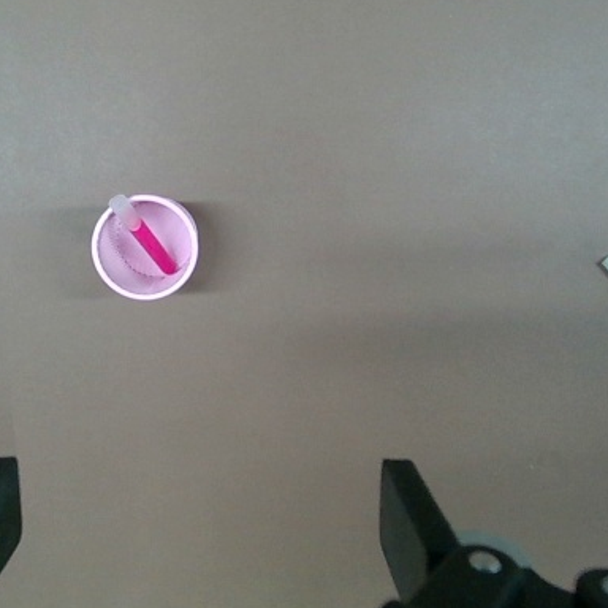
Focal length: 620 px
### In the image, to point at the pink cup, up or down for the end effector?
up

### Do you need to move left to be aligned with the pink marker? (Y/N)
Y

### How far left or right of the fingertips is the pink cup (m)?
left 0.041 metres

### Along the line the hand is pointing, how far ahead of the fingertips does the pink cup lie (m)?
about 0.365 metres

